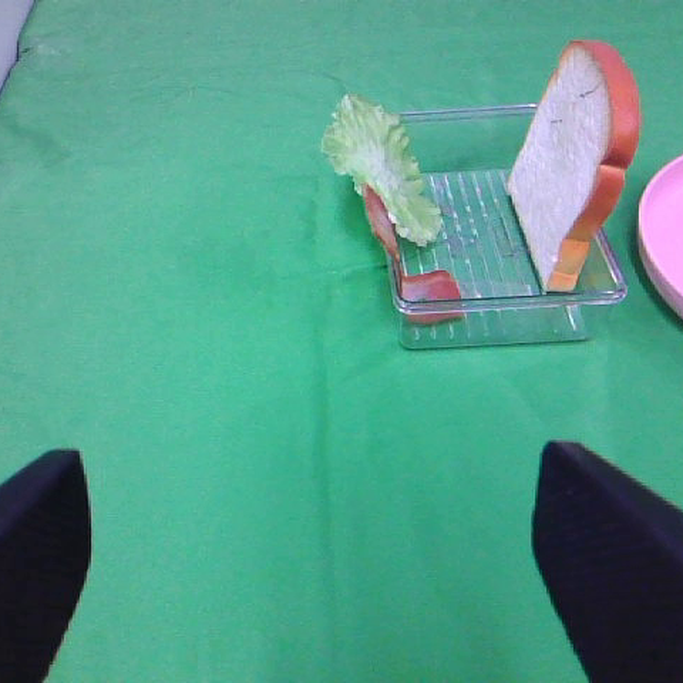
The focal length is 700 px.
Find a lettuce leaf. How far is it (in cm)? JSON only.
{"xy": [366, 141], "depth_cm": 47.6}
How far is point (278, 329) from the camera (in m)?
0.46
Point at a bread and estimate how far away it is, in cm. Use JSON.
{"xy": [565, 181], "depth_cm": 43.2}
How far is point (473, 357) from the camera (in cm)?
43.6
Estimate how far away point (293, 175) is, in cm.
55.8
